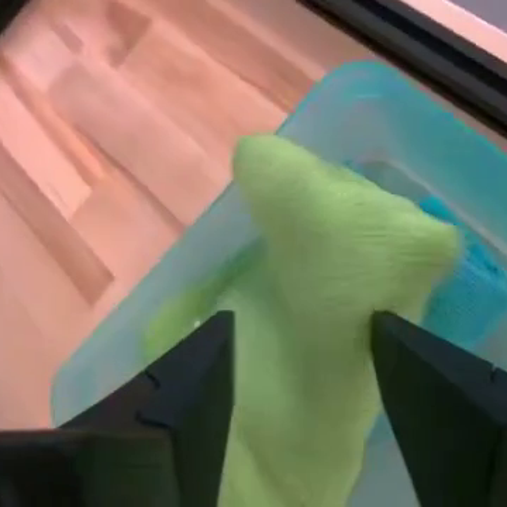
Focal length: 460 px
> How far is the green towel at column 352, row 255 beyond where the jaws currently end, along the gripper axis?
0.008 metres
